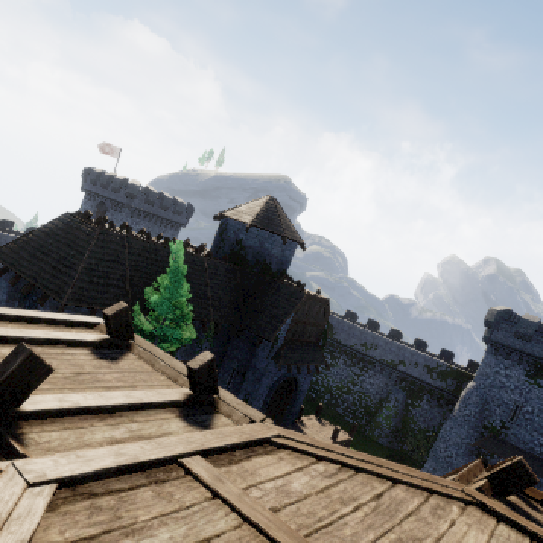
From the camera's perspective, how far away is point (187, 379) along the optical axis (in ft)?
16.3

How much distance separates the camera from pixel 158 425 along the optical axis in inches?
163

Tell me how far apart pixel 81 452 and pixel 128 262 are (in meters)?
20.4

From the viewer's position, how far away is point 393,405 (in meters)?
51.3

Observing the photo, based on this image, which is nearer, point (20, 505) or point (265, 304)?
point (20, 505)

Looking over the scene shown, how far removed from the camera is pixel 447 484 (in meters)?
5.21

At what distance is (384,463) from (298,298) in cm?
2395

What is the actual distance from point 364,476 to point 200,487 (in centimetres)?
202

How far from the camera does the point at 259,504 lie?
3392 millimetres

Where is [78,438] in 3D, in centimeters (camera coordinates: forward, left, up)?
(340, 142, -124)

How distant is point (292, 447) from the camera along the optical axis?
4681 millimetres

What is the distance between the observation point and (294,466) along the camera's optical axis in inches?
172

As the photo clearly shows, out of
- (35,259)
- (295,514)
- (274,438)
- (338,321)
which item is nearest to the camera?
(295,514)

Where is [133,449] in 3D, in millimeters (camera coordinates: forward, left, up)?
(3390, 1010, -1301)

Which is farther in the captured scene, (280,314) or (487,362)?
(487,362)

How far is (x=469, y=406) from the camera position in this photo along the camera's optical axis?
4513 cm

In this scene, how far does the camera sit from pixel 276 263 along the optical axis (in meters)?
31.6

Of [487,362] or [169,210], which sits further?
[169,210]

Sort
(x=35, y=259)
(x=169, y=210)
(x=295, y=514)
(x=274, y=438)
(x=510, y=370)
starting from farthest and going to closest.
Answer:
(x=169, y=210) > (x=510, y=370) > (x=35, y=259) > (x=274, y=438) > (x=295, y=514)

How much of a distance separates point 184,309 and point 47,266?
20.9 ft

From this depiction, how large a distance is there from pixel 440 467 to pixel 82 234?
3874cm

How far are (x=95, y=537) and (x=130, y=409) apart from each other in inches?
68.4

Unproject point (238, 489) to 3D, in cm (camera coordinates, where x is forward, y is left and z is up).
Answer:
(349, 25, -161)
